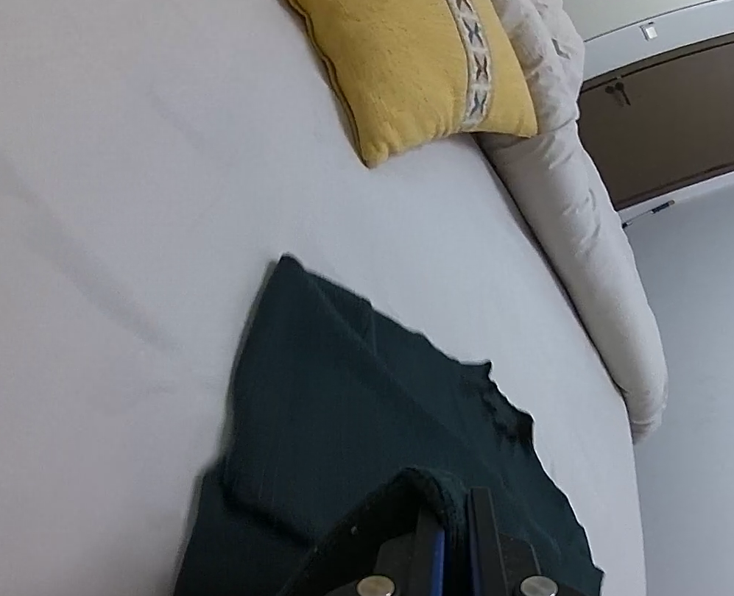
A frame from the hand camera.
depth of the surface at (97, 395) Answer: Looks like 6.0 inches.
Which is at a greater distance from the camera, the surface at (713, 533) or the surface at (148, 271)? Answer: the surface at (713, 533)
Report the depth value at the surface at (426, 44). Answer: Depth: 15.9 inches.
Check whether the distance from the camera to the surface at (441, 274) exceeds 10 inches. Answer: yes
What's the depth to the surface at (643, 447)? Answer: About 53.4 inches.
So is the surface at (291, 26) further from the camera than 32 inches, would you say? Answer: no
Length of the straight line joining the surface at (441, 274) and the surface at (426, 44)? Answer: Close to 9.5 inches.
